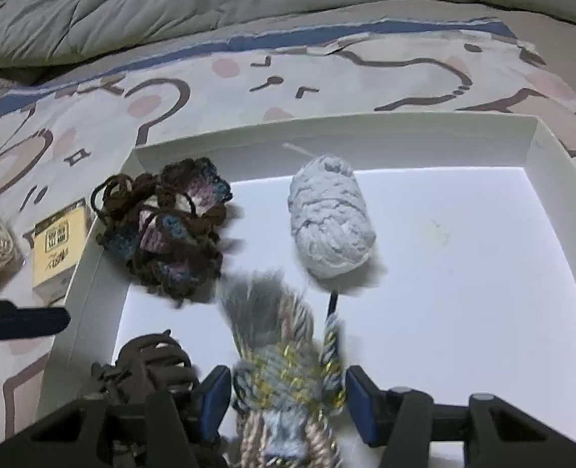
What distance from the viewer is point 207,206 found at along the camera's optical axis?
233 millimetres

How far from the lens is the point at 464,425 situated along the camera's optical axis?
0.077 m

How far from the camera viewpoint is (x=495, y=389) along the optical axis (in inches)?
6.52

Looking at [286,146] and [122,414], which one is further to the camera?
[286,146]

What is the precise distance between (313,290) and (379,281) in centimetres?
4.0

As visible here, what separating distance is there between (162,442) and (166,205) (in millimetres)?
172

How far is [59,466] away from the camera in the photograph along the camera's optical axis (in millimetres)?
48

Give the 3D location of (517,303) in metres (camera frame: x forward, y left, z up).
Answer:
(0.194, -0.139, -0.038)

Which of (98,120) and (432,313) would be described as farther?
(98,120)

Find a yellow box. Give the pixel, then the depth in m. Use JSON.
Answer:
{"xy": [60, 244], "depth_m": 0.248}

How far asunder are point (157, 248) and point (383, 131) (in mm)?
172

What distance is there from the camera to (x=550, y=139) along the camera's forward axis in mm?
218

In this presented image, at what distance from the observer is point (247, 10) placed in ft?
1.809

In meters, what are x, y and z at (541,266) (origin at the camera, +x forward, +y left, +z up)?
(0.207, -0.166, -0.016)

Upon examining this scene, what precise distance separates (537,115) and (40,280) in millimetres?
447

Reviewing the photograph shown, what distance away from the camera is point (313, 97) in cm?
35.9

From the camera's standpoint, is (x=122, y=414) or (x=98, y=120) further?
(x=98, y=120)

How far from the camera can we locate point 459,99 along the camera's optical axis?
329 mm
